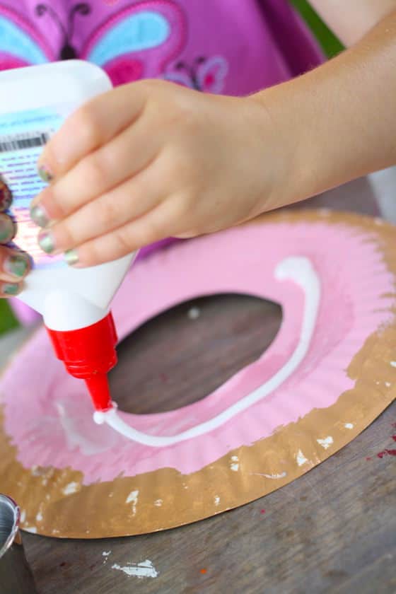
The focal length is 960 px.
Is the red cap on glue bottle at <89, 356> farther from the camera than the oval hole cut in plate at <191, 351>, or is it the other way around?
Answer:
the oval hole cut in plate
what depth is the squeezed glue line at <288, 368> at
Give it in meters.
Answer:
around 0.43 m
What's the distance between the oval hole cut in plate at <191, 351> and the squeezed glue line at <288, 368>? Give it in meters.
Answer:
around 0.07 m
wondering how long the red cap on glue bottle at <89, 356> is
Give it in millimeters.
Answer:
around 34 mm
